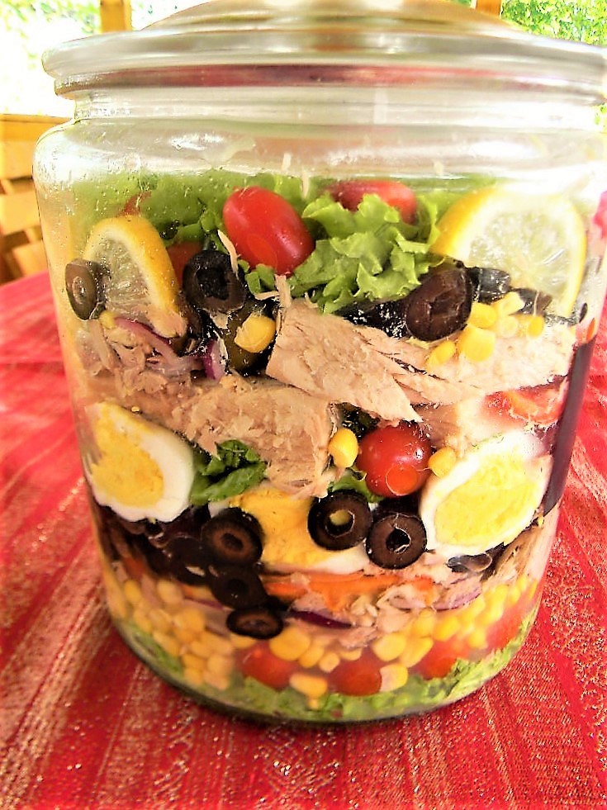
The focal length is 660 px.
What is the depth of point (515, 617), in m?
0.246
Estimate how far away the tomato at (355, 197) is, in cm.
18.7
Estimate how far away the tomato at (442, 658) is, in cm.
24.1
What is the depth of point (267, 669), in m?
0.223
